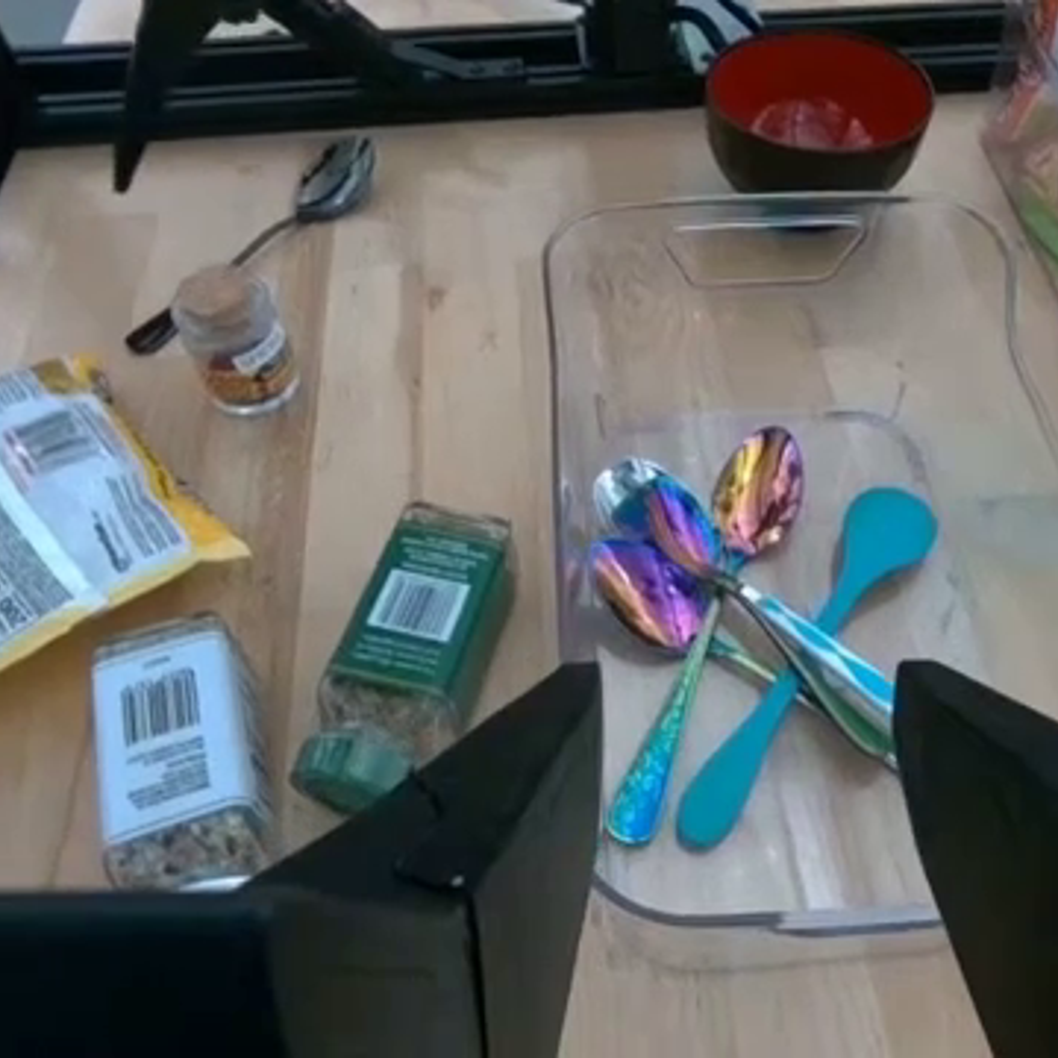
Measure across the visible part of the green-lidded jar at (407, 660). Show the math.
True size ≈ 4.8 cm
Edges: (344, 633), (476, 690)
Size in the image = √((476 - 344)² + (690 - 633)²) = 144 px
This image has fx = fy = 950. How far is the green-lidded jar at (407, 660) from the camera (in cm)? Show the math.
Distance = focal length · true size / size in the image = 950 · 4.8 / 144 = 31.7 cm
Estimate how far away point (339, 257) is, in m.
0.487
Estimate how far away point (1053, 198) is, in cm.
49.0
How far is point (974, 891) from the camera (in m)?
0.085
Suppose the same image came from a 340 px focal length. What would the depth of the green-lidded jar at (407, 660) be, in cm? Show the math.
Distance = focal length · true size / size in the image = 340 · 4.8 / 144 = 11.3 cm
